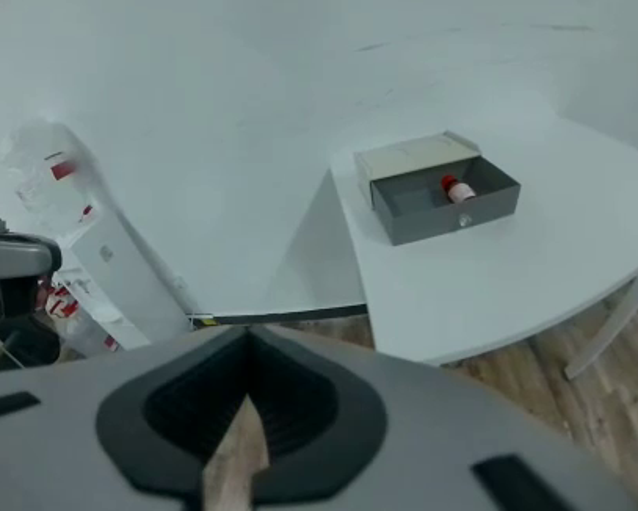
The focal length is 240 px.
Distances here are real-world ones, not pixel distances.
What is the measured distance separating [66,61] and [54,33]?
0.427 ft

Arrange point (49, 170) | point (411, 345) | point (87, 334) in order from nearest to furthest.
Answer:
point (411, 345)
point (49, 170)
point (87, 334)

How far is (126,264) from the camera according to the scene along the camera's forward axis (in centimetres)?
73.2

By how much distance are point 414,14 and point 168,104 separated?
74.5 cm

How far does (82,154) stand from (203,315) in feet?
3.09

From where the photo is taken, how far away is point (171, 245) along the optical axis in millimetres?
837

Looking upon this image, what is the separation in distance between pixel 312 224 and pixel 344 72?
48.7 cm

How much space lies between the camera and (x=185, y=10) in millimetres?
349

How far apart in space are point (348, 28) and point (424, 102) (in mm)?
290

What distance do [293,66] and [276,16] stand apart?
0.14 m

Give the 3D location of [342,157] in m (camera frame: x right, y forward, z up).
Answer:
(0.080, 0.684, 0.287)

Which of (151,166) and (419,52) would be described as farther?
(151,166)

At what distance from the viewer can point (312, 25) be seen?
441 millimetres

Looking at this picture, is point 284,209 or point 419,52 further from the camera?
point 284,209

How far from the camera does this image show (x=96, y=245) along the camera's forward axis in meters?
0.59

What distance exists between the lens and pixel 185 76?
0.47 m

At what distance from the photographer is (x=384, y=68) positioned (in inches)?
20.83

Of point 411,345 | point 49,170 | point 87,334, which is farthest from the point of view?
point 87,334

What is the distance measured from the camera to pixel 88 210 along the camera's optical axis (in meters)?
0.59

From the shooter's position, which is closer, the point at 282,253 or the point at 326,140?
the point at 326,140

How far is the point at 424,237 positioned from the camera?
0.39 m

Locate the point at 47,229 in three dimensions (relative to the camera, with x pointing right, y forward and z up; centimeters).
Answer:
(-93.7, 48.9, 4.4)

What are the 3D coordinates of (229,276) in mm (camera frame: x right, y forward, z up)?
(-372, 967, -99)
